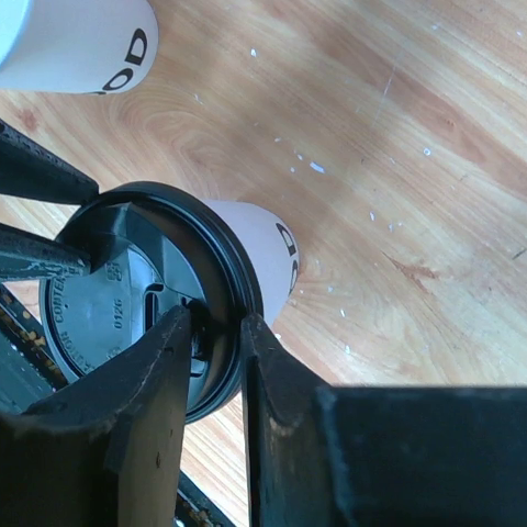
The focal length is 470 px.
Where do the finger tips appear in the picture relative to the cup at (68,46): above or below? below
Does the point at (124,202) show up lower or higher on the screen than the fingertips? higher
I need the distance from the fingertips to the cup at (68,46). 138 millimeters
